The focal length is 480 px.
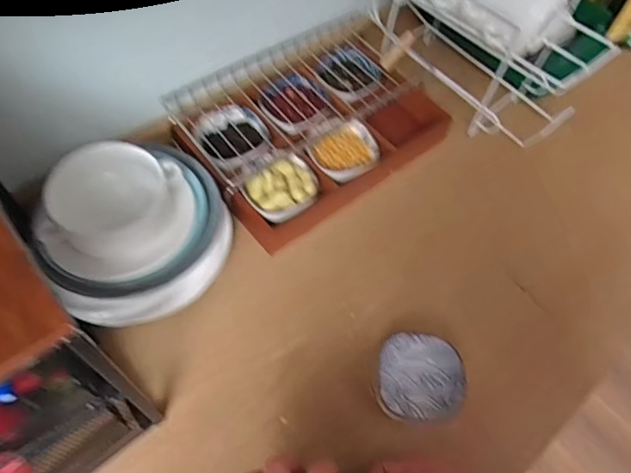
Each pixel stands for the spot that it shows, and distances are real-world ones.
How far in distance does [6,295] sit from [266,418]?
11.80 inches

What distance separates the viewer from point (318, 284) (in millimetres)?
584

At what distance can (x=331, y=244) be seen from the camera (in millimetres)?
617

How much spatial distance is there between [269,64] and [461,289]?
399 mm

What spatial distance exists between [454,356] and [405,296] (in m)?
0.101

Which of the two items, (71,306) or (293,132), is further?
(293,132)

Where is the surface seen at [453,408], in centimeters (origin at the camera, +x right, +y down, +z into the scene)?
(14.4, 18.0, 50.3)

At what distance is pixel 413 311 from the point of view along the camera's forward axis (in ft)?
1.898

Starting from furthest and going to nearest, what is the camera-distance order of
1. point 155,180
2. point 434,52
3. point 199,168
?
point 434,52 > point 199,168 > point 155,180

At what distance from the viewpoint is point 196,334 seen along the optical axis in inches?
21.31

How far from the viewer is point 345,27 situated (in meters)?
0.727

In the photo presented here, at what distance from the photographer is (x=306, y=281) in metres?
0.584

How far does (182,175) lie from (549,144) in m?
0.537

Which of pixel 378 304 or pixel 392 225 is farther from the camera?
pixel 392 225

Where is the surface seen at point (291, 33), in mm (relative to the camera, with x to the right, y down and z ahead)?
(-36, -300, 715)

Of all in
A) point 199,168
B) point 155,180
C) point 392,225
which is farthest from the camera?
point 392,225

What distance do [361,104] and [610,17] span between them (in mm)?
444

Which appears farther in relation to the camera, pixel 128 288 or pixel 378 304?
pixel 378 304

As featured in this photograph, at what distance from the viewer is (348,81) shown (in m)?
0.713

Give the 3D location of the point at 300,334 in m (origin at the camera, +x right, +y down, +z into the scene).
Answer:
(-0.018, 0.111, 0.548)

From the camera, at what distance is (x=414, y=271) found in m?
0.621

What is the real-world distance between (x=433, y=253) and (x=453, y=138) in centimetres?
18.8

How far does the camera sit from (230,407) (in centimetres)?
49.9
